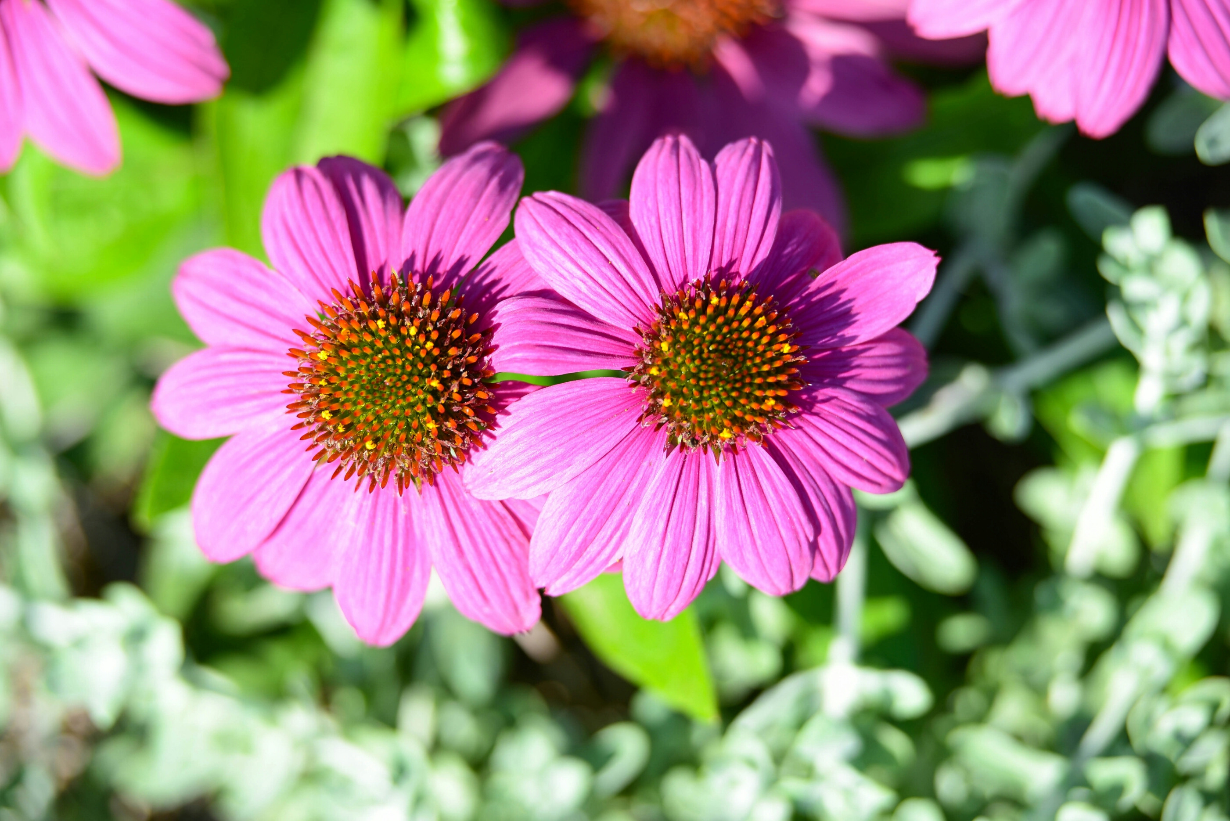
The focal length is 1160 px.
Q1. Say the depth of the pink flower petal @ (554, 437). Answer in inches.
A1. Depth: 7.2 in.

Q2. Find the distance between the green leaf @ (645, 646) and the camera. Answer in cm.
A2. Looks like 22.5 cm.

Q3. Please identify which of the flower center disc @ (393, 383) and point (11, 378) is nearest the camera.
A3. The closer one is the flower center disc @ (393, 383).

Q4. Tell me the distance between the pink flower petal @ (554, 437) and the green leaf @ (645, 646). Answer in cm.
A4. Just about 6.2 cm.

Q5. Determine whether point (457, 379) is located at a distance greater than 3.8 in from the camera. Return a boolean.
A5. true

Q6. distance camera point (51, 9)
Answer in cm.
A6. It's about 21.6 cm away.

